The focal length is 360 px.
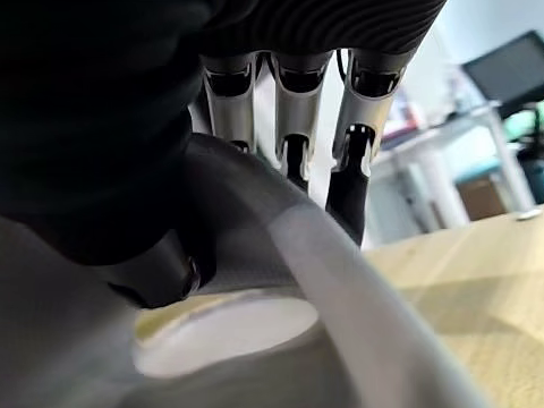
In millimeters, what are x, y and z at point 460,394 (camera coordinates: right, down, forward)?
(34, 35, 63)

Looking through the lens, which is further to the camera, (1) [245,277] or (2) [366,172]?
(2) [366,172]

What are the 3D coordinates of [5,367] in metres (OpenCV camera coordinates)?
(-0.073, 0.045, 0.096)

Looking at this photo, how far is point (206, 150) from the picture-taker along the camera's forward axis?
0.095 meters

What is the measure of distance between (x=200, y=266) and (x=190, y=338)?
0.087 meters

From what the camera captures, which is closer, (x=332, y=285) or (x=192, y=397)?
(x=332, y=285)

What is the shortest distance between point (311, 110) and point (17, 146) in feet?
0.345

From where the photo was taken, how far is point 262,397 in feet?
0.384

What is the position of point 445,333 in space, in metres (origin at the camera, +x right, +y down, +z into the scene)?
(0.113, 0.085, 0.228)

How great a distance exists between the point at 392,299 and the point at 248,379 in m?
0.071

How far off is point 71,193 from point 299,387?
95 millimetres

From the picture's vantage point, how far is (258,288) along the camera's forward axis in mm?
104

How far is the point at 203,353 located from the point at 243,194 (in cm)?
9.3

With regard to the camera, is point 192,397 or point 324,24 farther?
point 192,397

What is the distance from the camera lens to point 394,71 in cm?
10.7

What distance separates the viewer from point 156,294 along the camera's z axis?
0.089 meters

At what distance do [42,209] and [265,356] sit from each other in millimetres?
95

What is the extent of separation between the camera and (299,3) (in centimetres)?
7.1

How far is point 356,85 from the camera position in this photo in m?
0.116

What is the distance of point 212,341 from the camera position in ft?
0.531

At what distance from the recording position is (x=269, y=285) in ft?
0.331
